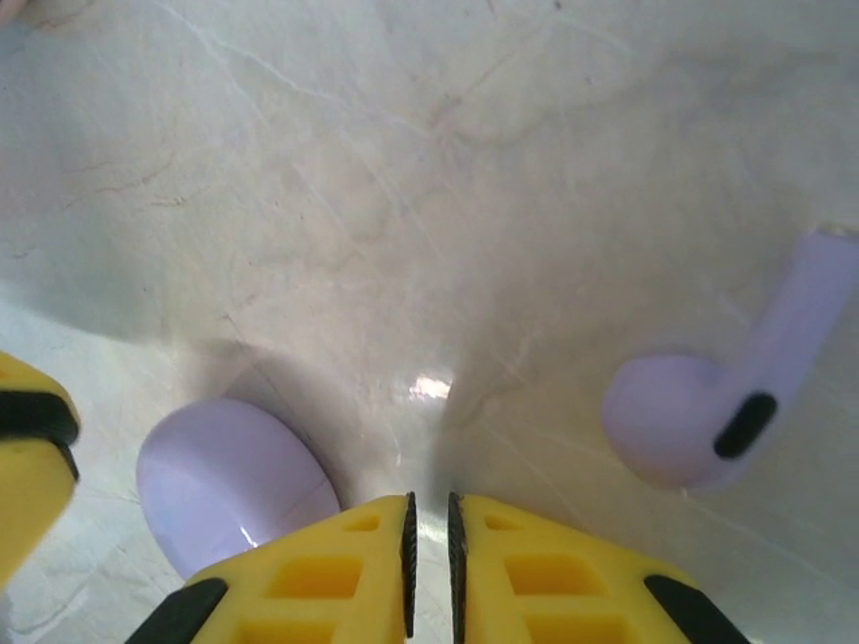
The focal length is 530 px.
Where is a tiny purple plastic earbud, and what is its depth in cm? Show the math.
Position in the image: (687, 421)
Endpoints: (624, 461), (844, 305)
Span in the image = sqrt((844 - 624)^2 + (461 - 305)^2) = 270 px
Actual span ≈ 2.8 cm
Distance from the camera = focal length * actual span / span in the image = 530 * 2.8 / 270 = 5.5 cm
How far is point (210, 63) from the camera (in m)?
0.08
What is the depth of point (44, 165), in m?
0.12
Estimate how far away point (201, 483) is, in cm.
9.6
